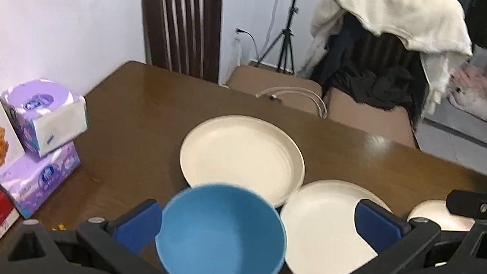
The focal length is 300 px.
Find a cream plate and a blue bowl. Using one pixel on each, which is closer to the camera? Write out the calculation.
Cream plate: at (246, 152), depth: about 51.2 cm
Blue bowl: at (221, 235), depth: about 38.1 cm
Comparison: 38.1 < 51.2
Answer: blue bowl
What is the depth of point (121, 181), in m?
0.430
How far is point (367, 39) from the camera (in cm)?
117.2
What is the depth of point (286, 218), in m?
0.410
